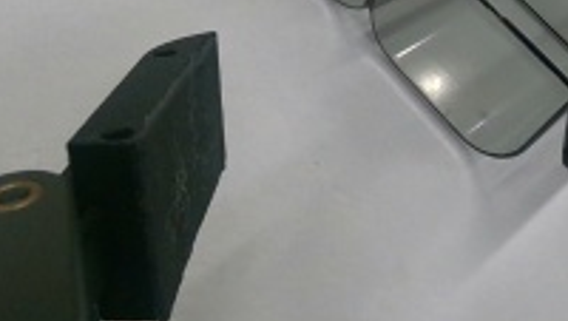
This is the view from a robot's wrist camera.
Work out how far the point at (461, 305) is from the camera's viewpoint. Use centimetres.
The camera is 15.4 centimetres from the point at (461, 305).
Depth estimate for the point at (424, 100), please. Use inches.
7.1 inches, roughly.
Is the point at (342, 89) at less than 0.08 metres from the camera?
no
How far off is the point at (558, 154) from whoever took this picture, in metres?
Roughly 0.180 metres.
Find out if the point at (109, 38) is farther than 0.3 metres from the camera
no
